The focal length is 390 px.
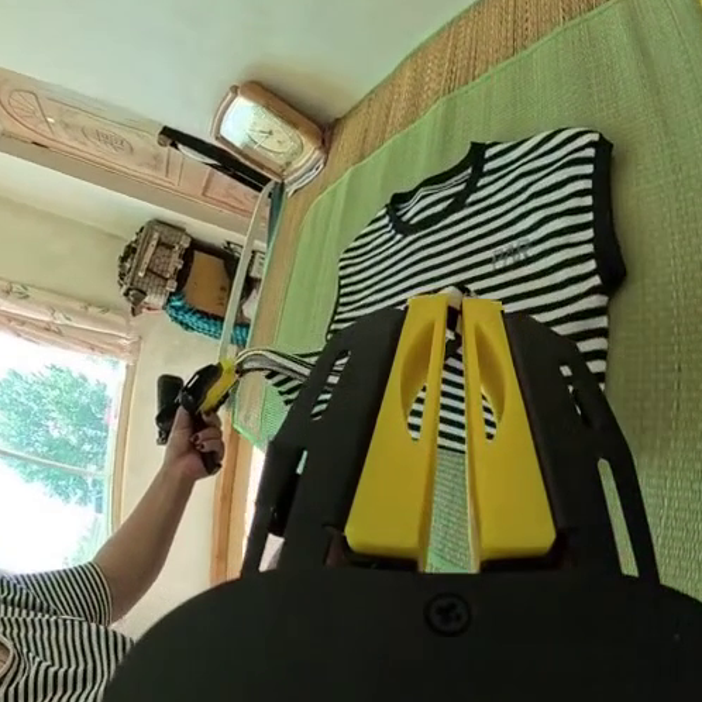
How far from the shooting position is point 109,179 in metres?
1.99

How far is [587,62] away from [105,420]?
3609mm

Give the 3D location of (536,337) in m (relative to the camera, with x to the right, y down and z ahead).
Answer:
(0.046, -0.003, 0.092)

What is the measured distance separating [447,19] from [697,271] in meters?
0.79

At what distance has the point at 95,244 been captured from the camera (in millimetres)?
2772

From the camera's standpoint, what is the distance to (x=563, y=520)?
5.8 cm

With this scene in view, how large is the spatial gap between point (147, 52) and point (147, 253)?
1.59m

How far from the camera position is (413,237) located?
0.59 m

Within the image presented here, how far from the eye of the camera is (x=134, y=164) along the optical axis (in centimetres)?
183.6

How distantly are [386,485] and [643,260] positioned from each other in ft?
1.09

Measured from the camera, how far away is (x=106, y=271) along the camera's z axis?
9.271 ft

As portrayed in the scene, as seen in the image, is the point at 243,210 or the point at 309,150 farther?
the point at 243,210

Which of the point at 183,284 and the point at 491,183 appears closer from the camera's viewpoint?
the point at 491,183

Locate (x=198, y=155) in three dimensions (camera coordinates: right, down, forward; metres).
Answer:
(-0.652, -0.751, 1.439)

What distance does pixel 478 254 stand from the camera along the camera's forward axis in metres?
0.46

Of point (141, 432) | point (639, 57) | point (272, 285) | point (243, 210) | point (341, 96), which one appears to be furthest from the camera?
point (141, 432)

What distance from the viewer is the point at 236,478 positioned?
11.090 ft

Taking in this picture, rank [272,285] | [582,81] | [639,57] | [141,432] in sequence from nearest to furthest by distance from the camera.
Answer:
[639,57], [582,81], [272,285], [141,432]

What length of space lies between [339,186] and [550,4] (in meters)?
0.66

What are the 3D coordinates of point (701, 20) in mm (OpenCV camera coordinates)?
(338, -340, 196)

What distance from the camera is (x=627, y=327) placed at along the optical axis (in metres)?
0.28

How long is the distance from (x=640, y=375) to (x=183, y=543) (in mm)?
3809
